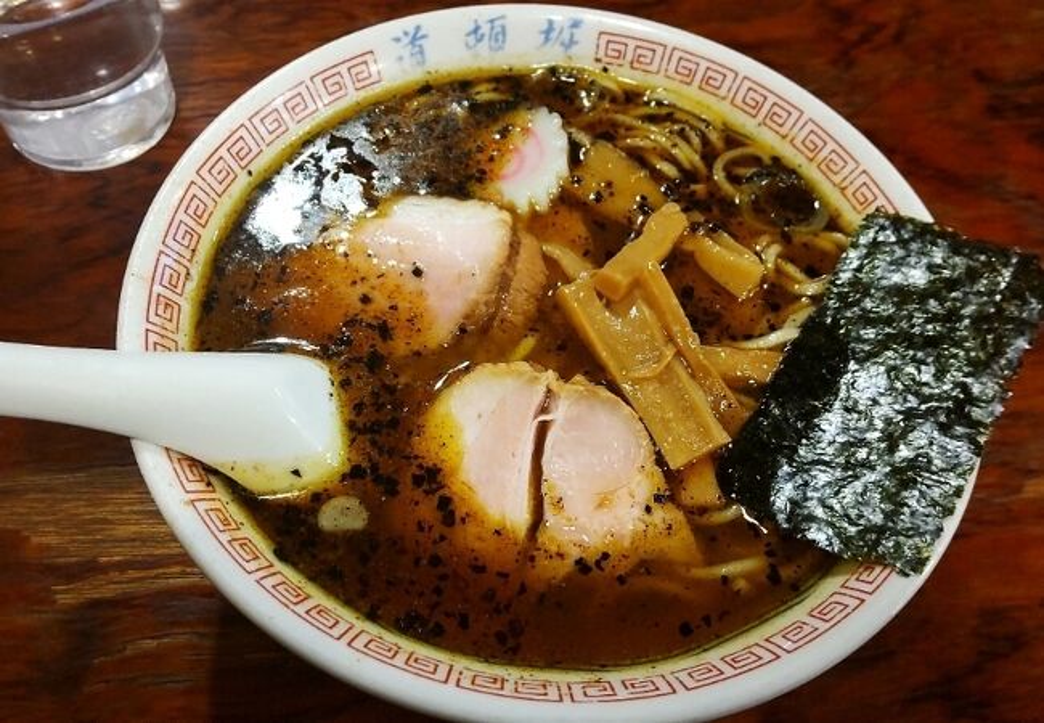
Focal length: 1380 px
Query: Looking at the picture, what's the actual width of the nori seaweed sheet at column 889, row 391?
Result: About 0.051 m.
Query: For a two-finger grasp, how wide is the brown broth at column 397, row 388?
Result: About 0.146 m.
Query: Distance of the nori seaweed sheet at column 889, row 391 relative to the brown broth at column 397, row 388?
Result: About 0.117 m.
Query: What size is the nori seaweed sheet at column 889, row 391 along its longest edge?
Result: About 0.080 m.
